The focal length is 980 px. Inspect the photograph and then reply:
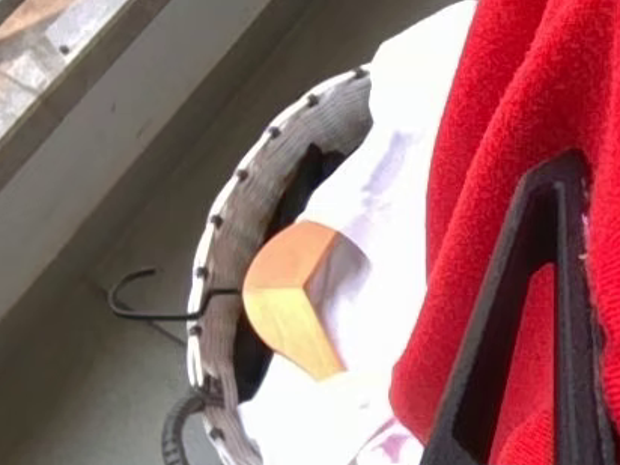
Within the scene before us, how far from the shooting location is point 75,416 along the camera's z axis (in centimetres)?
108.7

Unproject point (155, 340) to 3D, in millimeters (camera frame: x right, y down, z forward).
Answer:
(-157, 116, 1104)

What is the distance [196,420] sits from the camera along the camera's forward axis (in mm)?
1041

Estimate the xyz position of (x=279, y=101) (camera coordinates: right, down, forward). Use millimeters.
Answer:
(-31, -154, 1185)

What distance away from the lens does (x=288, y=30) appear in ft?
3.98

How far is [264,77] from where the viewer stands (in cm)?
119.8

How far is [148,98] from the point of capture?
1044mm

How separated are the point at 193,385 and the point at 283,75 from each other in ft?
1.84

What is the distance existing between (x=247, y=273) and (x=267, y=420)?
122 millimetres

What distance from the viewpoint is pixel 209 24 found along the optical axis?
1.06 m

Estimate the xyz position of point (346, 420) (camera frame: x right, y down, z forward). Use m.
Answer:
(0.028, 0.131, 0.690)

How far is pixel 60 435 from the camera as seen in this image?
1.08 m

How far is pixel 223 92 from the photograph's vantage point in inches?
45.90

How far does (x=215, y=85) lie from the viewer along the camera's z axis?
1141mm
